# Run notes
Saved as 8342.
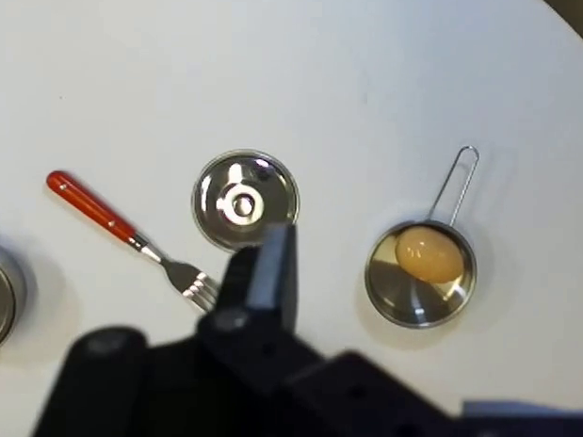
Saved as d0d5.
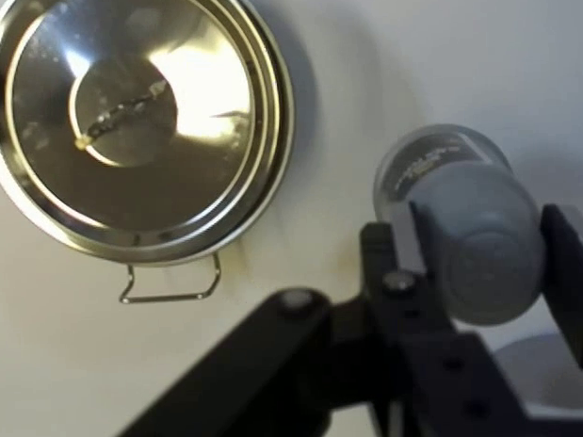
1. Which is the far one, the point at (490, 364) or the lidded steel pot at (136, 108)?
The lidded steel pot at (136, 108), it's more distant.
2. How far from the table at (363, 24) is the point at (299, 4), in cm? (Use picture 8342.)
Around 5.6 centimetres.
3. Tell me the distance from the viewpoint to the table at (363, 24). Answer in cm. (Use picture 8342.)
Maybe 57.3 centimetres.
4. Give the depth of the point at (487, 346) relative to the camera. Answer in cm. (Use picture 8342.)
Depth: 63.5 centimetres.
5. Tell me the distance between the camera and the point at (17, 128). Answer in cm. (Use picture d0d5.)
The point at (17, 128) sits about 23.4 centimetres away.
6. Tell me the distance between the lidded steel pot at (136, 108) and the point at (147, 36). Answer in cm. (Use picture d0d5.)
The distance is about 2.4 centimetres.
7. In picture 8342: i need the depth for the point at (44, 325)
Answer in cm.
Looks like 64.4 centimetres.
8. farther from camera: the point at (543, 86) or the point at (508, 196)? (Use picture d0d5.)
I think the point at (543, 86).
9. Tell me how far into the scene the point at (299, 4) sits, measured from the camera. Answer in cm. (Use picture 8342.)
It's about 57.1 centimetres away.
